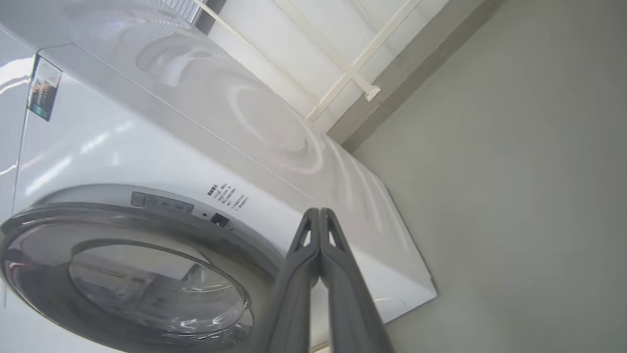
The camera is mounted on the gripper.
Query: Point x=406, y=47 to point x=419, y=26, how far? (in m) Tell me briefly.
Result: Roughly 0.092 metres in a straight line.
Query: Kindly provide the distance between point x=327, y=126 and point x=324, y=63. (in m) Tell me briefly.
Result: That's roughly 0.282 metres.
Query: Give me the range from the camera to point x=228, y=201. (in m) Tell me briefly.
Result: Somewhere near 0.299 metres.
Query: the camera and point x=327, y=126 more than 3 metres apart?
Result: no
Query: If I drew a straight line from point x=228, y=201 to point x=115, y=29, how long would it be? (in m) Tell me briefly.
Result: Best guess: 0.296 metres.
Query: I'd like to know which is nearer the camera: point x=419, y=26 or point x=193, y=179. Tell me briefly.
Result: Looks like point x=193, y=179.
